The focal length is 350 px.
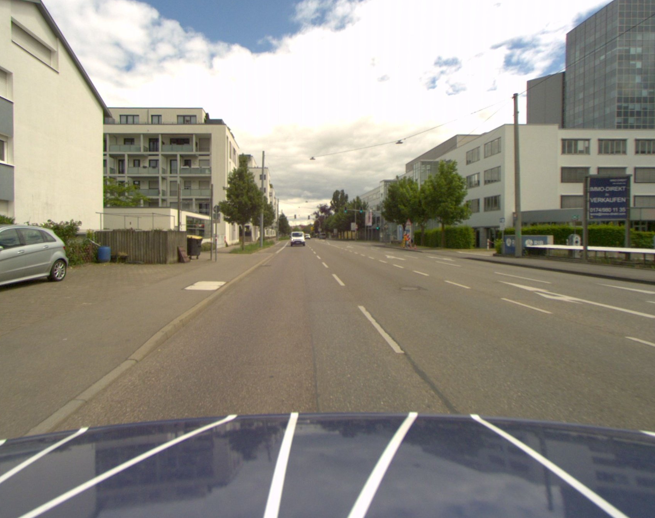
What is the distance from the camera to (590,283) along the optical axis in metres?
12.2

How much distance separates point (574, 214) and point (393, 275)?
29.4 meters

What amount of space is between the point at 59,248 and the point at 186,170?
122 feet

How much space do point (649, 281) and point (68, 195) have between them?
81.1 feet

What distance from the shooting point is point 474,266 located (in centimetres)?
1745

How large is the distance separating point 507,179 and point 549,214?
691 centimetres

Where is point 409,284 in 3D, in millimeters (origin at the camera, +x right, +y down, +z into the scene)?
(2435, 749, 11053)

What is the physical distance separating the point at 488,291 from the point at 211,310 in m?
7.13

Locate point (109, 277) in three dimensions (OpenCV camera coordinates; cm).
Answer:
(-700, 59, 1067)

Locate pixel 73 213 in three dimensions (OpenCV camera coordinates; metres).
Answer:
(-13.77, -2.45, 17.56)

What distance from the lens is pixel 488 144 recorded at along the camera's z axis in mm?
49328

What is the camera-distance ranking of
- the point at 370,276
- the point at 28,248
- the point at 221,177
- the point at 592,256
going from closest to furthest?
the point at 28,248 < the point at 370,276 < the point at 592,256 < the point at 221,177

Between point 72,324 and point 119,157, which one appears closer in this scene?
point 72,324

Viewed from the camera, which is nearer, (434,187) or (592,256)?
(592,256)

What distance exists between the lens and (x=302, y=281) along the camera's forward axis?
11.9 m

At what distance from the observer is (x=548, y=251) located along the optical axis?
23.4 m

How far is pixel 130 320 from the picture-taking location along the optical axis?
6085mm

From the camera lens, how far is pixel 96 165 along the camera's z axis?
19.6 m

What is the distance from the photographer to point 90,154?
18.9 meters

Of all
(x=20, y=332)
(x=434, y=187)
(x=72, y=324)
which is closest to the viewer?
(x=20, y=332)

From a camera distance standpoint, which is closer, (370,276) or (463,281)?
(463,281)

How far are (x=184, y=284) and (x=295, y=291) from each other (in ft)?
11.6

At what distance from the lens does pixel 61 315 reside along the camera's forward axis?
20.9 ft
